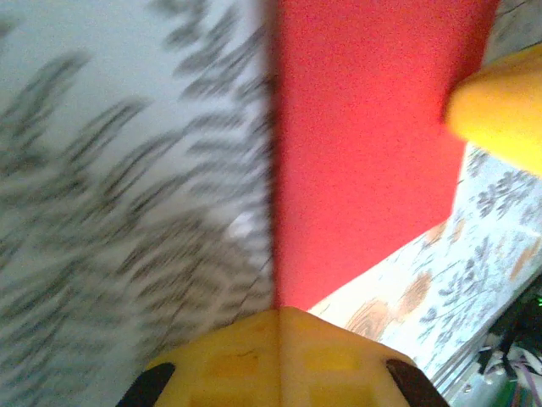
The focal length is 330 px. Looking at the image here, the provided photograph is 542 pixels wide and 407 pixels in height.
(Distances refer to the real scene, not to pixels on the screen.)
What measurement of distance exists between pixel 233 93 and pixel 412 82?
0.197ft

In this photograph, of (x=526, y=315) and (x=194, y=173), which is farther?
(x=526, y=315)

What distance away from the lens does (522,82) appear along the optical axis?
0.09 m

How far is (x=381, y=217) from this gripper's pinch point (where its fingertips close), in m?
0.05

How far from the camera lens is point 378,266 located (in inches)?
4.88

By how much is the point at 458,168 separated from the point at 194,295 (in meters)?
0.12

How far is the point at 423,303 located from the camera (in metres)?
0.17

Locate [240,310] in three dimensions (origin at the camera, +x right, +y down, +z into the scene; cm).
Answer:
(-0.8, 2.7, 8.4)

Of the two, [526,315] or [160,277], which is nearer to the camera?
[160,277]

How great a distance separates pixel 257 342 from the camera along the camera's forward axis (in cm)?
7.2

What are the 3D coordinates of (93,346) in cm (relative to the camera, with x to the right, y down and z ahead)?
(-3.4, 2.7, 6.1)

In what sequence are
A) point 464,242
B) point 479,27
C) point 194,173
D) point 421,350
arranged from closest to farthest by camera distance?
point 194,173 < point 479,27 < point 464,242 < point 421,350

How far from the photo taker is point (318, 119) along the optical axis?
77 mm

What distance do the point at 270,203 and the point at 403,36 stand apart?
0.183ft

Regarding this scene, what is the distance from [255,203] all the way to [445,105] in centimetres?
7.9

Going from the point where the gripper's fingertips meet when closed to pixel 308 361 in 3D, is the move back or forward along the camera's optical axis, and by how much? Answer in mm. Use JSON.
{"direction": "back", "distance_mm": 26}

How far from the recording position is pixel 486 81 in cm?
9.9

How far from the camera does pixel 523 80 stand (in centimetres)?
9.1

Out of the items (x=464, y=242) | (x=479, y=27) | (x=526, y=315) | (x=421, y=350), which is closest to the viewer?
(x=479, y=27)

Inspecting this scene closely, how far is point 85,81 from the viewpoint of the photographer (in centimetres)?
4.6

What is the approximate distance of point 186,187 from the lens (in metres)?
0.06

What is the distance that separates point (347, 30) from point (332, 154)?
2.8 centimetres

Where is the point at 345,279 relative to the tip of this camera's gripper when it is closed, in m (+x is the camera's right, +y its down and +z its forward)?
(0.022, -0.009, 0.018)

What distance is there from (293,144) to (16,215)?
0.05m

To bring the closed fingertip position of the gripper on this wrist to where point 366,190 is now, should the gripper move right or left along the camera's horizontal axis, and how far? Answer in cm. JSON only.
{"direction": "right", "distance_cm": 2.6}

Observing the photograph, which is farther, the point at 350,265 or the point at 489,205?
the point at 489,205

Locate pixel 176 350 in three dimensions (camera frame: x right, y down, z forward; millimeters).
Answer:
(-21, 31, 70)
